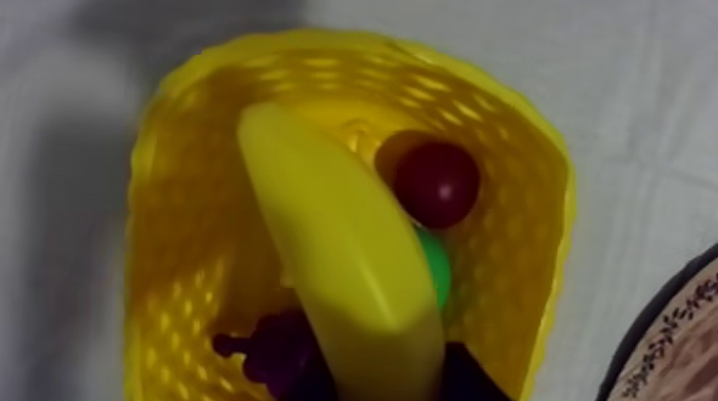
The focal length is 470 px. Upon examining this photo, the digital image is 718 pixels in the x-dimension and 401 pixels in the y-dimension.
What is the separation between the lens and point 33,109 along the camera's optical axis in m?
0.288

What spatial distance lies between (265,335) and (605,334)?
0.811ft

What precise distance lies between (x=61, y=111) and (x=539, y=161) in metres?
0.315

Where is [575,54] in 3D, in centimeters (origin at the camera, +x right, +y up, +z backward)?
(14.9, 10.3, -29.1)

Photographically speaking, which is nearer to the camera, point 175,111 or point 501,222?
point 175,111

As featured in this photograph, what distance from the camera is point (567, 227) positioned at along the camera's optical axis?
0.627 feet

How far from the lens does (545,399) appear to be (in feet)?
1.043

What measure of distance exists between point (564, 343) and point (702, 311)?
5.06 inches

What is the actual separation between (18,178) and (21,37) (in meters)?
0.110

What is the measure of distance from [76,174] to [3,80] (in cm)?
10.9

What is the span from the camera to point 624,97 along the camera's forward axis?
0.965ft

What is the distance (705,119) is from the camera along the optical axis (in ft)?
0.966

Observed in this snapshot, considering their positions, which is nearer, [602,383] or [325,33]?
[325,33]

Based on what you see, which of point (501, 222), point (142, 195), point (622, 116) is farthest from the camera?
point (622, 116)

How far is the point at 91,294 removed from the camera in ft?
0.995

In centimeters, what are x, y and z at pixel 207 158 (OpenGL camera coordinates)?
(-7.5, 2.1, -22.4)

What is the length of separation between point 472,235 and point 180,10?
24.1 cm

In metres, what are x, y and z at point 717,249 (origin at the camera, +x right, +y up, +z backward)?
(0.297, -0.040, -0.306)

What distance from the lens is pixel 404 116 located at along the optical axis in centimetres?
27.8

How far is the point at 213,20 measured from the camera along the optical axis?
288 mm

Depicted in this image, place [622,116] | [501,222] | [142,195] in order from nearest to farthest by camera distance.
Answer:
[142,195], [501,222], [622,116]

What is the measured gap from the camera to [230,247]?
0.871ft
